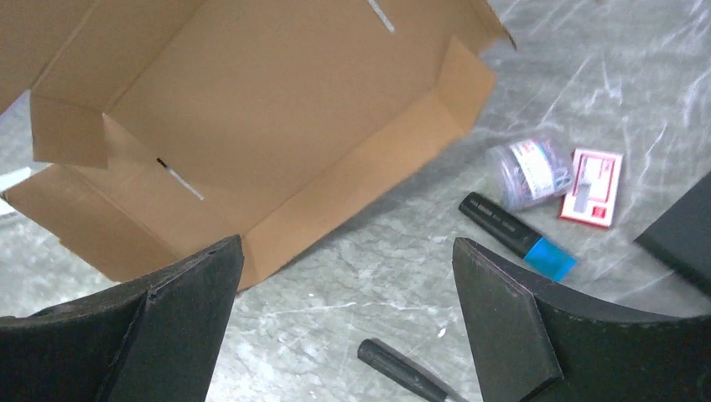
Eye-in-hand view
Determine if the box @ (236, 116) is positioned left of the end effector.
yes
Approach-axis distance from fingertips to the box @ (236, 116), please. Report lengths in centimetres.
19.8 centimetres
